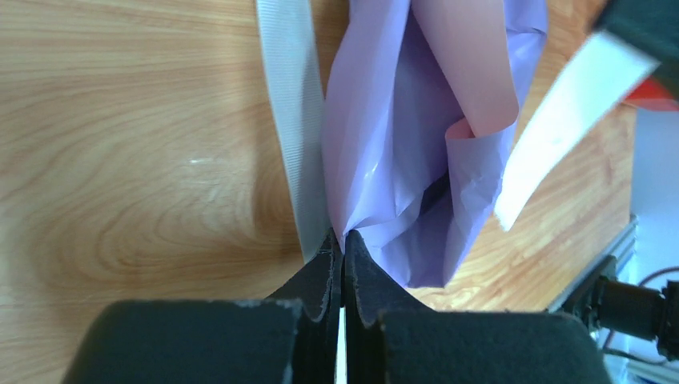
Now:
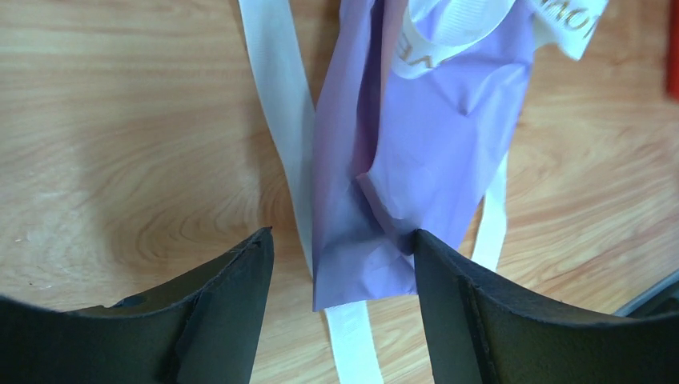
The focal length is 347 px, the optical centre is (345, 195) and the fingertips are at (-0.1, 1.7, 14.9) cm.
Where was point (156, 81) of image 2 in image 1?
[123, 25]
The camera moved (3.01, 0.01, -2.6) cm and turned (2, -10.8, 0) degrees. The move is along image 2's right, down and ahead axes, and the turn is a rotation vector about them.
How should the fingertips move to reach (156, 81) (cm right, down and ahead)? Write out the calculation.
In image 1: (123, 25)
Lens distortion: small
Without the rotation = (123, 25) rotated by (-2, 10.8, 0) degrees = (209, 55)
Shift in x = 209 − 156 = 53 px
Pixels from centre = 209 − 345 = -136 px
Depth = (focal length × move right − pixels from centre × move ahead) ÷ shift = (347 × 3.01 − (-136) × (-2.6)) ÷ 53 = (1044.47 − 353.6) ÷ 53 = 690.87 ÷ 53 = 13.0 cm
Right of the camera = (x − centre x) × depth ÷ focal length = (156 − 345) × 13.0 ÷ 347 = -7.1 cm
Down from the camera = (y − centre y) × depth ÷ focal length = (81 − 195) × 13.0 ÷ 347 = -4.3 cm
Offset = (right, down, depth) − fingertips = (-7.1, -4.3, 13.0) − (-0.1, 1.7, 14.9) = (-7.0, -6.0, -1.9) cm
Between the fingers? no
